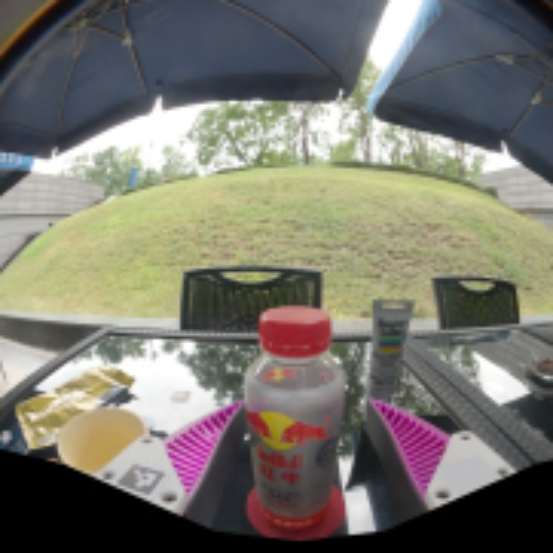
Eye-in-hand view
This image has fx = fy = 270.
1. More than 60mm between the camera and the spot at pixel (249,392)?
Yes.
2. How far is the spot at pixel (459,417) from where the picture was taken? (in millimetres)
253
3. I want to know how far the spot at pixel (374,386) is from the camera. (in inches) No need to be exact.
11
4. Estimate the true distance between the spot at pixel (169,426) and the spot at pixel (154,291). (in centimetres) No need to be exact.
290
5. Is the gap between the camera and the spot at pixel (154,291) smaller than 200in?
Yes.
